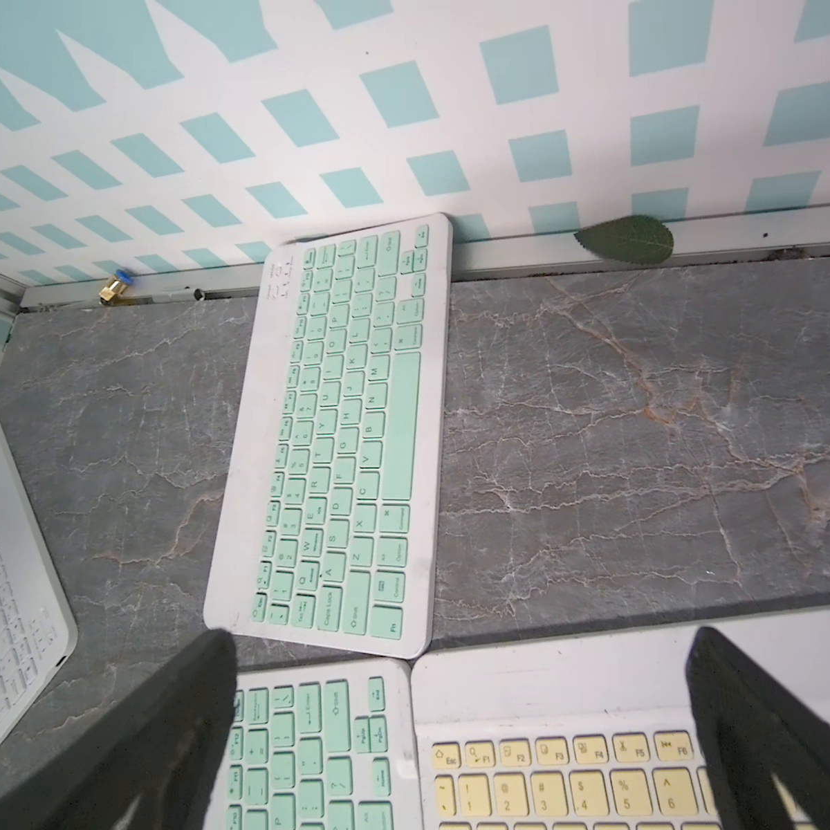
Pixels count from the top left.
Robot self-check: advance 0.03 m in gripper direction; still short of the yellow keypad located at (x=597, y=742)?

yep

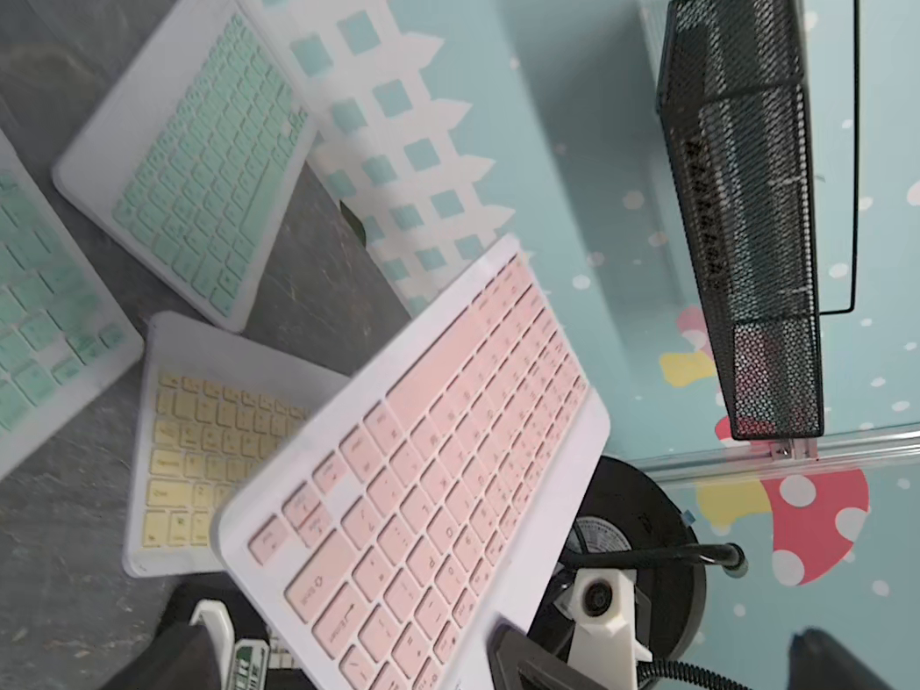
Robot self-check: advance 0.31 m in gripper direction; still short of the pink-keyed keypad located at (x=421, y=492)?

nope

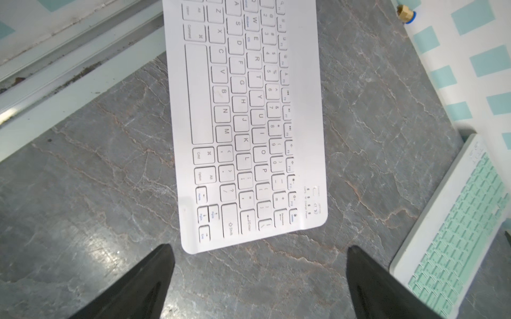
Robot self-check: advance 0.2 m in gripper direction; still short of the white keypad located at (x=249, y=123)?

nope

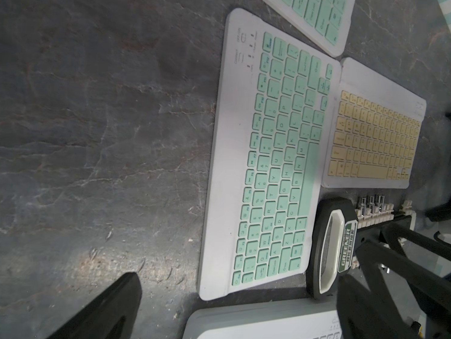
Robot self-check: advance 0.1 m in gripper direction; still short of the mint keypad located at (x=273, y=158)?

yep

